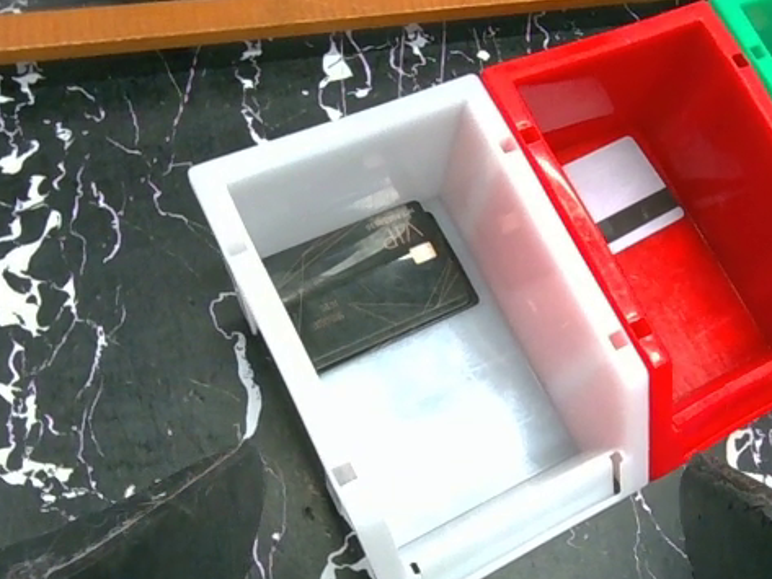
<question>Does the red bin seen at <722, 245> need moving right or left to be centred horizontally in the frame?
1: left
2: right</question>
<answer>1</answer>
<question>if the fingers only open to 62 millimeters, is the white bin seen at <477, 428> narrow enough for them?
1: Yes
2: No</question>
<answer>2</answer>
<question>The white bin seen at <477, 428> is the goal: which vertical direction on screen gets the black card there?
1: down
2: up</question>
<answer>1</answer>
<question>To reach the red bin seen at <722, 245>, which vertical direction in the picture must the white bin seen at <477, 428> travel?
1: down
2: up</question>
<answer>2</answer>
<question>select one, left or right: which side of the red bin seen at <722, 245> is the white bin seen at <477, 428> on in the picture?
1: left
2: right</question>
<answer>1</answer>
